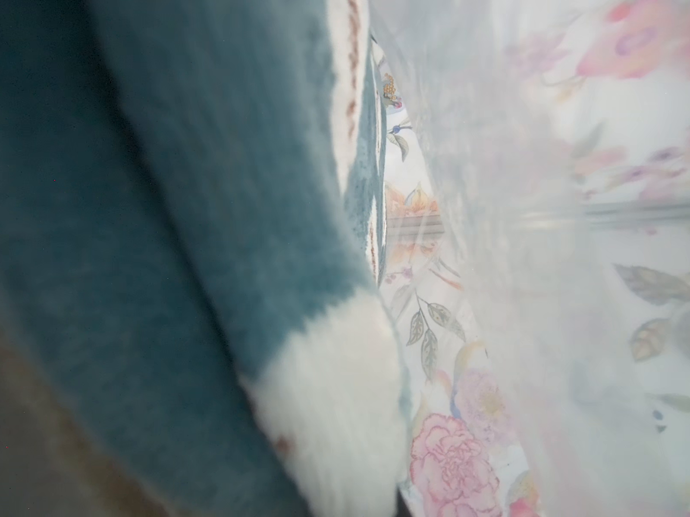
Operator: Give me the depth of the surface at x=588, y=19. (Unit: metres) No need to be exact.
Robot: 0.32
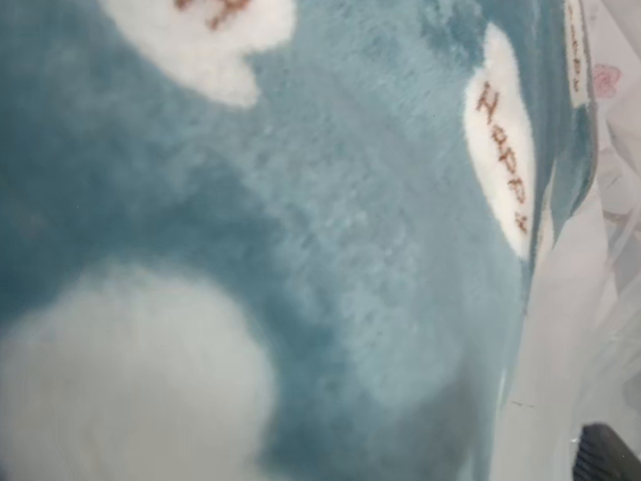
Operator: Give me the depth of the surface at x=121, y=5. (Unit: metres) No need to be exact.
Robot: 0.07
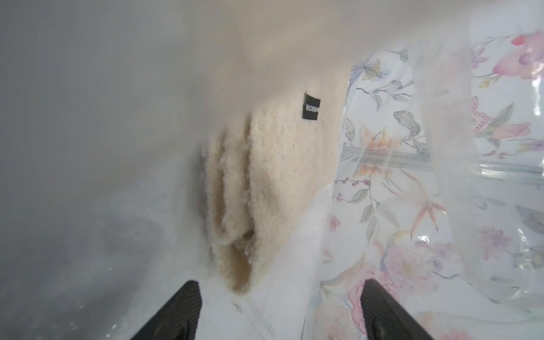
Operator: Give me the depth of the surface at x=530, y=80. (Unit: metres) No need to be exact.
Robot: 0.44
